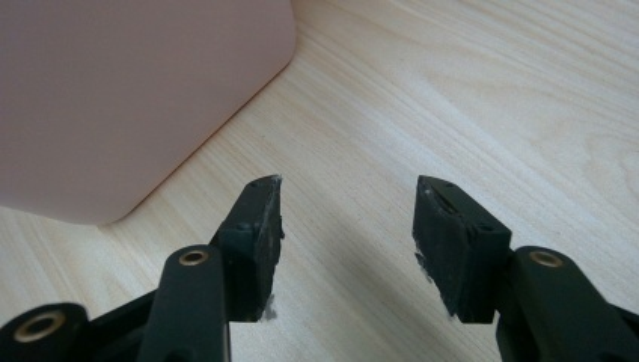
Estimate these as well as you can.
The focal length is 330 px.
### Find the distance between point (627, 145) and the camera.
I'd estimate 13.8 cm.

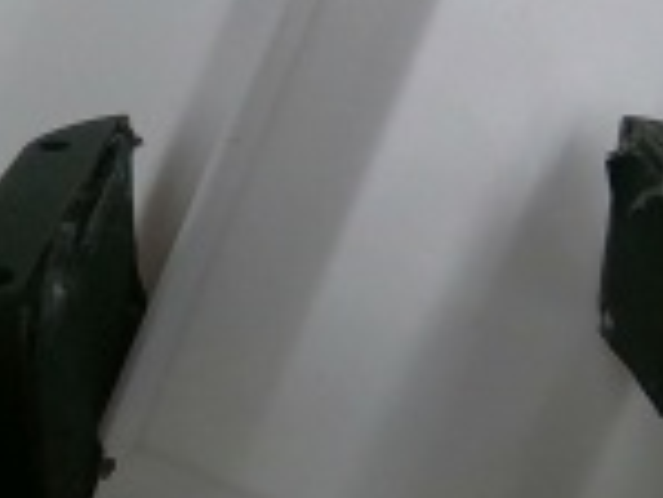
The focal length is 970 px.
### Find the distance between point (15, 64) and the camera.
I'd estimate 16.4 cm.

